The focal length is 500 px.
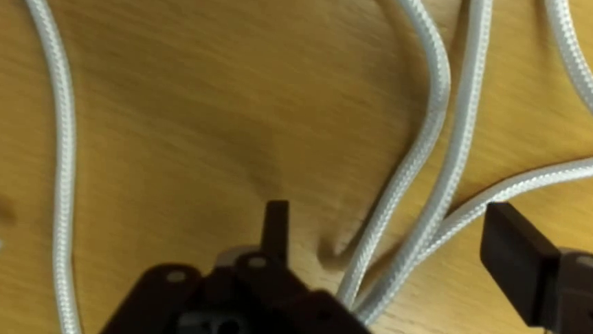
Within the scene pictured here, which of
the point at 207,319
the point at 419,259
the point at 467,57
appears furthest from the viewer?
the point at 419,259

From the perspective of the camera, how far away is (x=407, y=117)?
0.573 ft

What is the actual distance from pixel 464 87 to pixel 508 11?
2.9 cm

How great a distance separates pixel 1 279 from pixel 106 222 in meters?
0.048

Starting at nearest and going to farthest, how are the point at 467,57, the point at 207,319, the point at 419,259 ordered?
the point at 207,319 → the point at 467,57 → the point at 419,259

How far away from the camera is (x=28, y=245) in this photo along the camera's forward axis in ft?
0.618

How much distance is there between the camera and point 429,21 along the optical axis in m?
0.160

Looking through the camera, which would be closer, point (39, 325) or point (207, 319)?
point (207, 319)

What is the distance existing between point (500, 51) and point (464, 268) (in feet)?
0.262

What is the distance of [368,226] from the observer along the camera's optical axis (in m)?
0.182

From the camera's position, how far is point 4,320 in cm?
19.6

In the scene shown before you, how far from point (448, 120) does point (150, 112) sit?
10.4 centimetres

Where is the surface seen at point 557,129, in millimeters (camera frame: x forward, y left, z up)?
(176, -91, 13)

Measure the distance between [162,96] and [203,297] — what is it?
85 mm

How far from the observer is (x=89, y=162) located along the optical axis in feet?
0.590

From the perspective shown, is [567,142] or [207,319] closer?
[207,319]

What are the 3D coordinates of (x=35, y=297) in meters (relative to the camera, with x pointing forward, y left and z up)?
(0.194, 0.100, -0.050)

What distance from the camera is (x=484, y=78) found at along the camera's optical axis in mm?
171

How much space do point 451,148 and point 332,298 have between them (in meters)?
0.085

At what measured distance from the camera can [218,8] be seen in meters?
0.166

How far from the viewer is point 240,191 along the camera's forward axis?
18.2cm

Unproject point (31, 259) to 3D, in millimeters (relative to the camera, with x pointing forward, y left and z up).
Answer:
(190, 99, -34)
